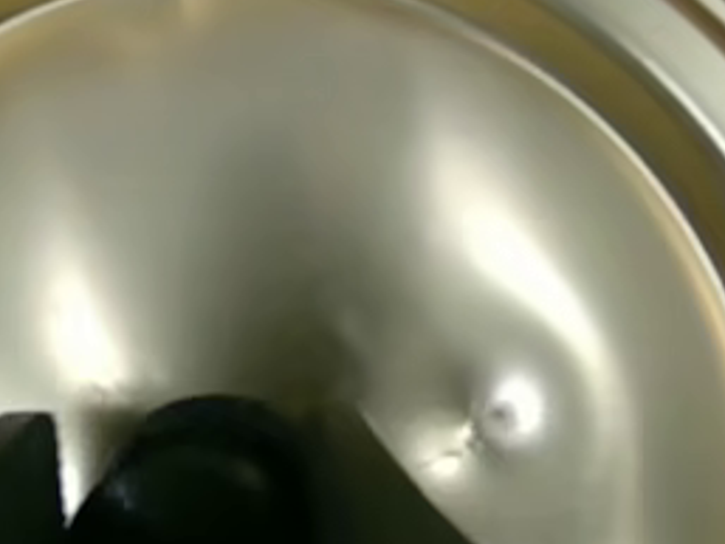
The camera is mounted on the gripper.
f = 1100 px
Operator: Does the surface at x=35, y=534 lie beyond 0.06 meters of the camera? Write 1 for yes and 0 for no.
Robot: 1
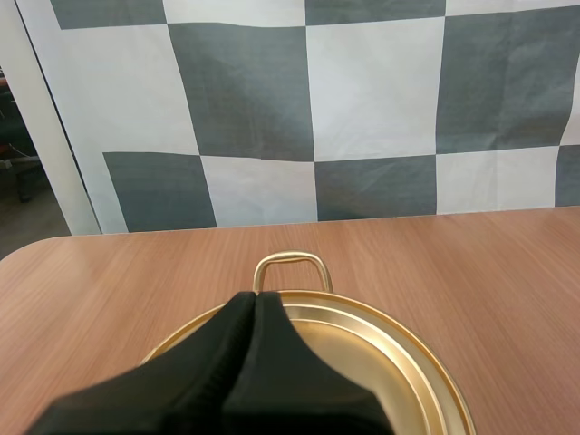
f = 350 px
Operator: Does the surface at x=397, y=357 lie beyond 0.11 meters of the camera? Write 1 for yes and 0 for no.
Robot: 1
